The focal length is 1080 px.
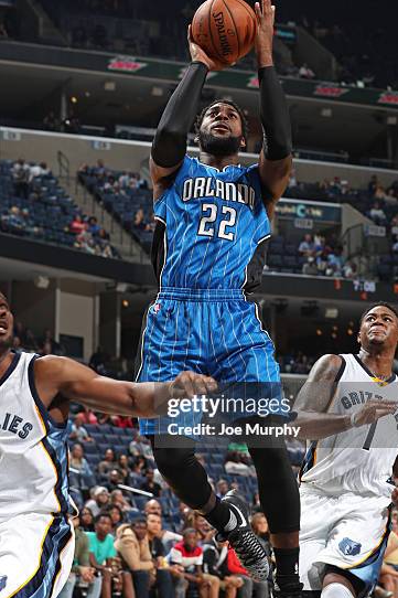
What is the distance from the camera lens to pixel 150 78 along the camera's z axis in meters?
32.4

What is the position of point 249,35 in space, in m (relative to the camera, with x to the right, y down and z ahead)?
(0.26, -1.36, 5.56)

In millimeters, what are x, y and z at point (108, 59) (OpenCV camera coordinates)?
(-2644, -7015, 31556)

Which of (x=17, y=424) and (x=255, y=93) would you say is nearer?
(x=17, y=424)

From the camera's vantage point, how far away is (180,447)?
531cm

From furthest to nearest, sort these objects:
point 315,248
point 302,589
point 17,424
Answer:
point 315,248 > point 302,589 > point 17,424

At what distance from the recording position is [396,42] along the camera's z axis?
38420 mm

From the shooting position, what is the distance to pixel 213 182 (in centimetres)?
557

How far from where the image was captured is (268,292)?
89.9 feet

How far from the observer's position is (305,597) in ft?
19.8

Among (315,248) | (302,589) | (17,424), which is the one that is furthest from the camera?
(315,248)

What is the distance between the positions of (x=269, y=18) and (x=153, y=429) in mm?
2178

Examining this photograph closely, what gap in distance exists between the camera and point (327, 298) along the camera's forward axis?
2767cm

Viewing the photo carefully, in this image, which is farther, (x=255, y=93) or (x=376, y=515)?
(x=255, y=93)

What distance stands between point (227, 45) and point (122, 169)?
26306mm

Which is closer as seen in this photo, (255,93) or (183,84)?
(183,84)

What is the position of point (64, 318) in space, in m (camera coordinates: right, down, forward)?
(-3.58, 0.51, 28.68)

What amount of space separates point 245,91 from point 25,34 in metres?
6.89

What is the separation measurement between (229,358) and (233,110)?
4.46 feet

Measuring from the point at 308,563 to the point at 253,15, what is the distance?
118 inches

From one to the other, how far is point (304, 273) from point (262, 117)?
75.0 feet

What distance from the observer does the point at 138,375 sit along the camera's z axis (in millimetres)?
5458

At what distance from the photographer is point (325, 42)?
37.6m
